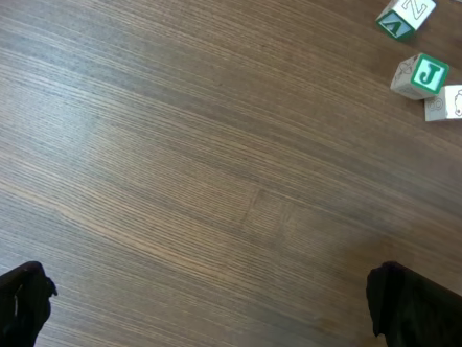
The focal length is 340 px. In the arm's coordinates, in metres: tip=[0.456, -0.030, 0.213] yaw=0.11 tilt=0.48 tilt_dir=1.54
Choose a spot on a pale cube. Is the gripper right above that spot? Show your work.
Pale cube: pixel (412, 6)
Spot straight below the gripper: (195, 199)
Error right in the image ≈ 0.195 m
Error up in the image ≈ 0.177 m
Image right, in the arm's axes = (cos(yaw), sin(yaw)) = (cos(0.11), sin(0.11)) = (0.994, 0.110)
Image up, in the arm's axes = (-sin(yaw), cos(yaw)) = (-0.110, 0.994)
Move = error right · image right + error up · image up = 0.195 · (0.994, 0.110) + 0.177 · (-0.110, 0.994) = (0.174, 0.197) m
New position = tip + move = (0.456, -0.030) + (0.174, 0.197) = (0.630, 0.167) m
Distance to move = √(0.174² + 0.197²) = 0.263 m
Lined up (within 0.02 m)? 0.263 ≥ 0.02, so no
